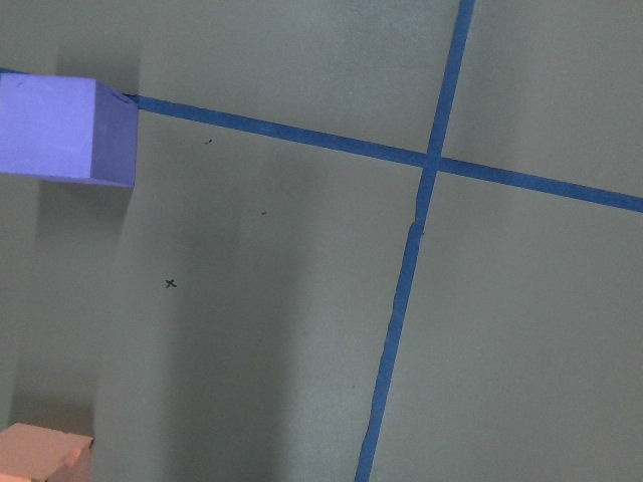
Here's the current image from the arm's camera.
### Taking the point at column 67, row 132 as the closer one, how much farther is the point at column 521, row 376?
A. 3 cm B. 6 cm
B. 6 cm

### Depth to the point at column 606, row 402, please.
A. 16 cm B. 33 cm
B. 33 cm

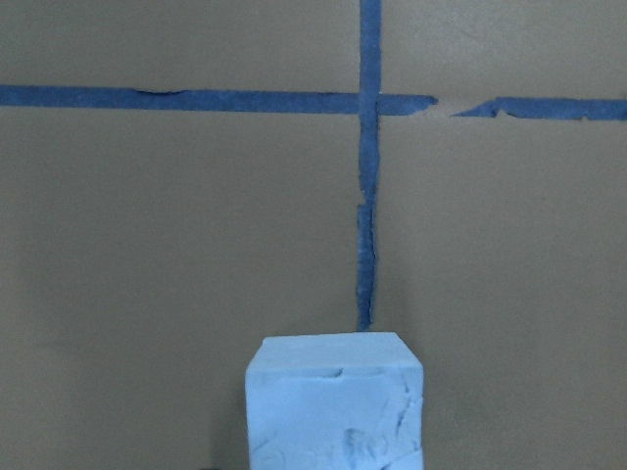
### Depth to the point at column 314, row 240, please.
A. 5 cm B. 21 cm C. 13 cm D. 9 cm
B. 21 cm

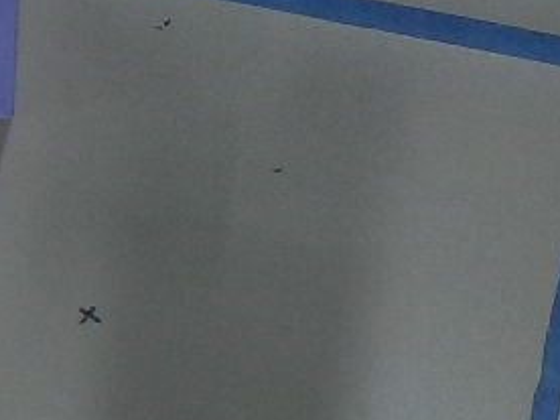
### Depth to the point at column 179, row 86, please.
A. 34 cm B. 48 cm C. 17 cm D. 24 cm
A. 34 cm

